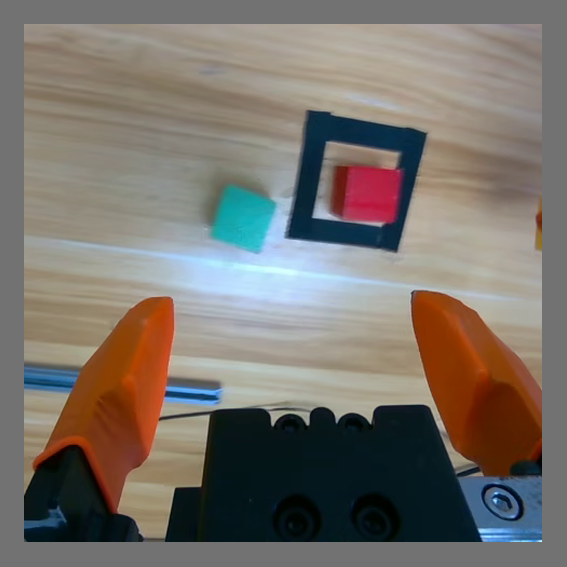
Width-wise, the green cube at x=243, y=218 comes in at 41 millimeters.
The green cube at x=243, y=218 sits 312 millimeters from the camera.
